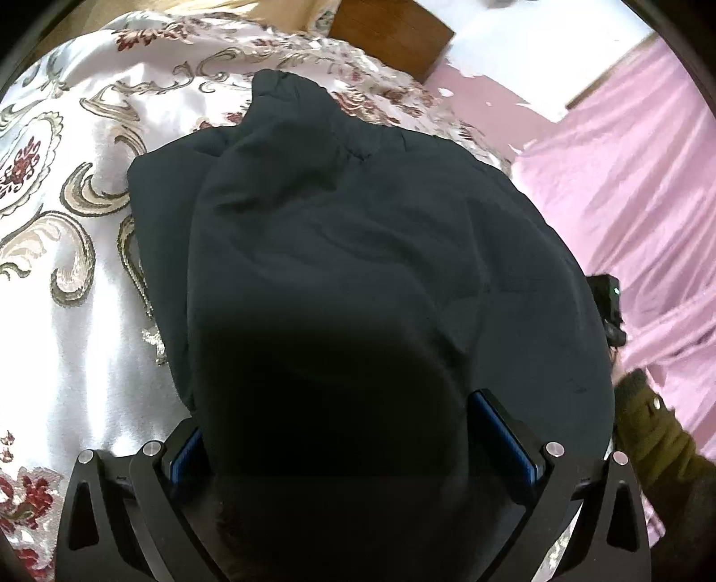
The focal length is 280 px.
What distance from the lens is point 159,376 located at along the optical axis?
0.232ft

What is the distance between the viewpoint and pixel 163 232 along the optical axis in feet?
0.279

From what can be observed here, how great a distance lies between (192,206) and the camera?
0.313 feet

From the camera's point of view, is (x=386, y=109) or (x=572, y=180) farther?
(x=572, y=180)

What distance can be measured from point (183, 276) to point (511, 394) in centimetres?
15.8

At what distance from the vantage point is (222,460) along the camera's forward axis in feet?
0.205

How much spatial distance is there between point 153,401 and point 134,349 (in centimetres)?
1.7

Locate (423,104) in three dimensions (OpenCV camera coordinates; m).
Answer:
(0.230, -0.687, 0.706)

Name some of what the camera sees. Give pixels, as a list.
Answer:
- satin floral bedspread (58, 314)
- bulky dark garment (358, 269)

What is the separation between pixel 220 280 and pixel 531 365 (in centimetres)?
15.7

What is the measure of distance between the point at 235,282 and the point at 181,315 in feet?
0.075

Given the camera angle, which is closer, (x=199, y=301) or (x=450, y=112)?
(x=199, y=301)

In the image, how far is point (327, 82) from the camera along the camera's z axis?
0.337 meters

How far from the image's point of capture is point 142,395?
0.206 ft

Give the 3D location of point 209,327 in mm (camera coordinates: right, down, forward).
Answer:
(-43, 5, 73)

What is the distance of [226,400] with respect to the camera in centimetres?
6.9

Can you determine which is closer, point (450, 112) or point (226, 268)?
point (226, 268)

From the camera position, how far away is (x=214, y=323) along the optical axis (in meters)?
0.074
